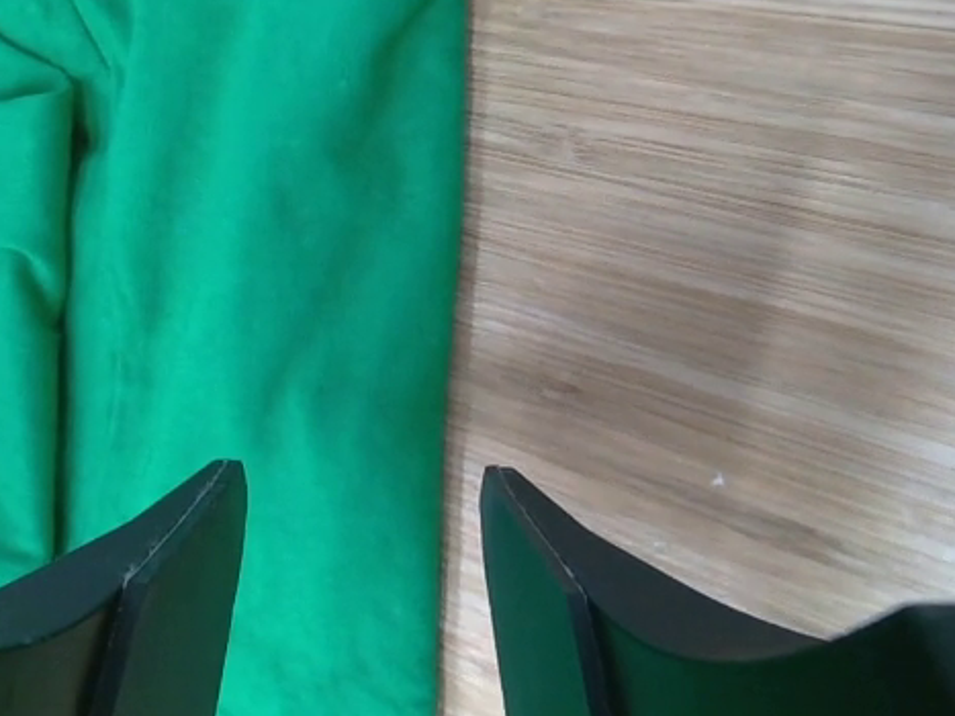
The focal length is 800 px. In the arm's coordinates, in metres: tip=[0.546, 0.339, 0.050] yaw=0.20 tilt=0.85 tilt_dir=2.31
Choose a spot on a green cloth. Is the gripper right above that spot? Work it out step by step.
Green cloth: pixel (117, 199)
Where the gripper would land: (404, 456)
Error right in the image ≈ -0.067 m
Error up in the image ≈ 0.052 m
Image right, in the arm's axes = (cos(yaw), sin(yaw)) = (cos(0.20), sin(0.20)) = (0.980, 0.199)
Image up, in the arm's axes = (-sin(yaw), cos(yaw)) = (-0.199, 0.980)
Move = error right * image right + error up * image up = -0.067 * (0.980, 0.199) + 0.052 * (-0.199, 0.980) = (-0.076, 0.038) m
Target = tip + move = (0.546, 0.339) + (-0.076, 0.038) = (0.470, 0.377) m
Length of the move = sqrt((-0.076)^2 + 0.038^2) = 0.085 m
Lined up (within 0.02 m)? 0.085 >= 0.02, so no
